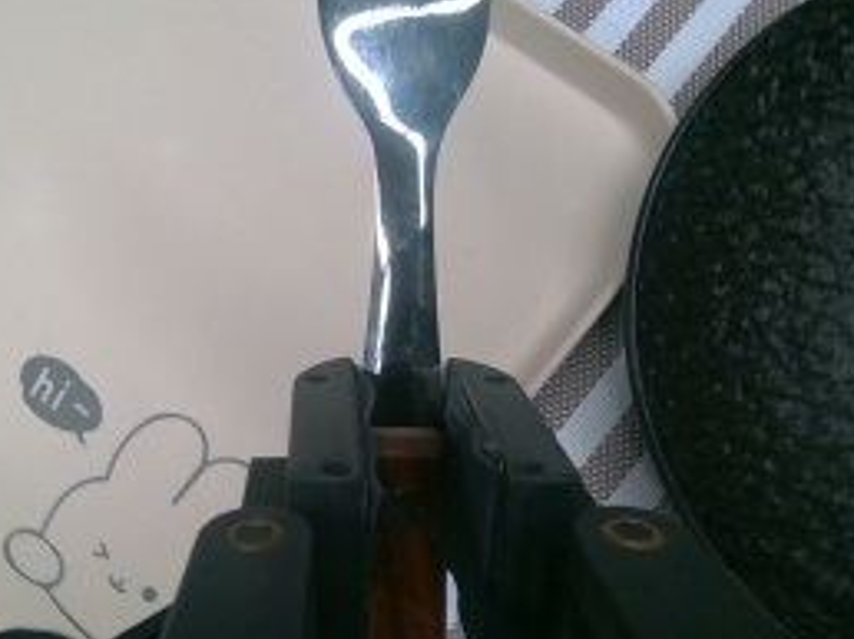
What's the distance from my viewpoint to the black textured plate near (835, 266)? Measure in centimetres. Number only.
19.5

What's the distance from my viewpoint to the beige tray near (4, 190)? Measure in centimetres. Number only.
24.0

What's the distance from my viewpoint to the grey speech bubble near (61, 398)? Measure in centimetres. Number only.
22.8

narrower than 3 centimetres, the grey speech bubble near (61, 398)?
Yes

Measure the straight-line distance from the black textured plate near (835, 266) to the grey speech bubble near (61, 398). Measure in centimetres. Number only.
22.9

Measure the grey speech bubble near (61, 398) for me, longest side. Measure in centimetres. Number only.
3.1

